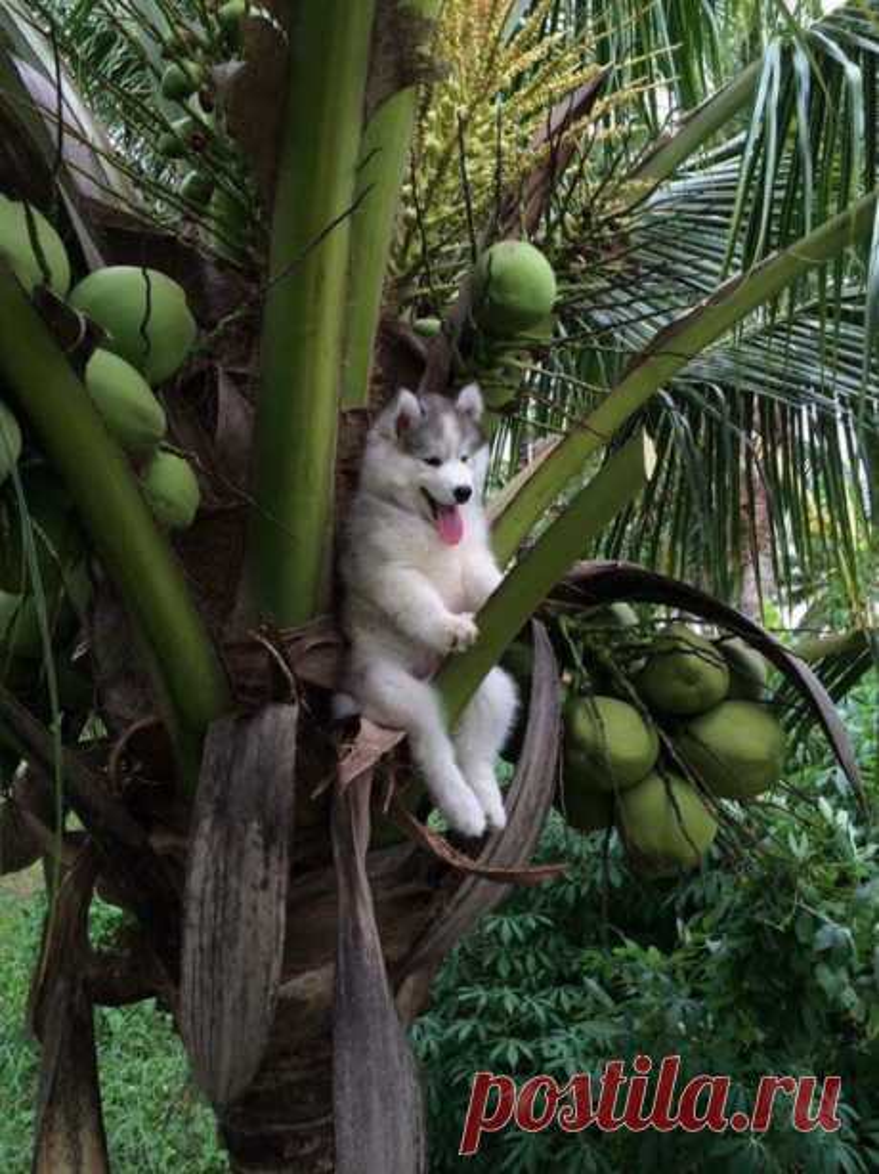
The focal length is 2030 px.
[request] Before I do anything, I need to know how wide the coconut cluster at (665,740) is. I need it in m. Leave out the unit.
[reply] 0.4
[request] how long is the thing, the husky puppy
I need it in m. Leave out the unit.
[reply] 0.6
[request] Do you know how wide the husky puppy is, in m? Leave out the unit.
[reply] 0.2
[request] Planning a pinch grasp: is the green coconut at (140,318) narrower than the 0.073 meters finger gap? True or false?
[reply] false
